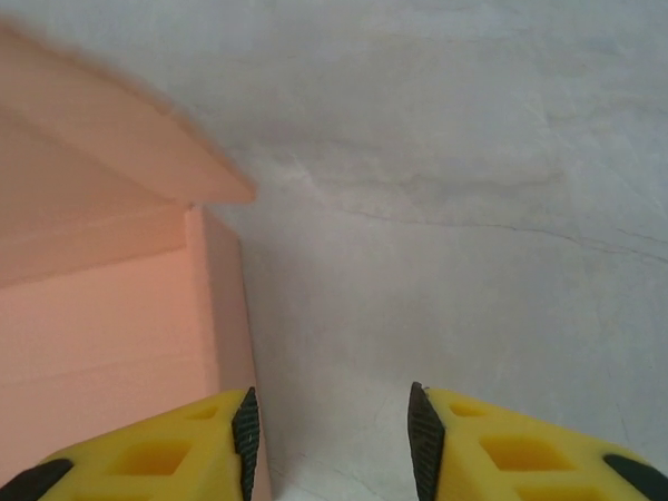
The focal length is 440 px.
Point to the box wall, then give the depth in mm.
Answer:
(87, 335), 174 mm

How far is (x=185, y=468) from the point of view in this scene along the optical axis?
2.39 inches

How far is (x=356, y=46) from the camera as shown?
178mm

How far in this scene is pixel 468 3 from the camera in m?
0.17

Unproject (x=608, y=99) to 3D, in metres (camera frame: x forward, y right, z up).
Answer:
(0.161, 0.101, 0.056)

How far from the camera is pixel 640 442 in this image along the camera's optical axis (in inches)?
5.60

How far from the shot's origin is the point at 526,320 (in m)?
0.15

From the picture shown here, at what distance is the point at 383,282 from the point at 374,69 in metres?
0.09

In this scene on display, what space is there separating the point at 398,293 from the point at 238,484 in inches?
3.73

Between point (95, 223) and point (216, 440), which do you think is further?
point (95, 223)

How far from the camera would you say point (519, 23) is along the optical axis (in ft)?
0.56

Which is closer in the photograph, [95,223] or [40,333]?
[95,223]

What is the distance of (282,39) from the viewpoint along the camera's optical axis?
0.18 metres

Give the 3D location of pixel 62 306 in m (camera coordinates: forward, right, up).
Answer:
(0.177, -0.112, -0.023)

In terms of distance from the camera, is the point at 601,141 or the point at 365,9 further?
the point at 365,9

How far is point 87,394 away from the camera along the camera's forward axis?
0.557 feet

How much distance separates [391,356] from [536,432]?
89 mm

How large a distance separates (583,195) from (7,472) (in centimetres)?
24.3
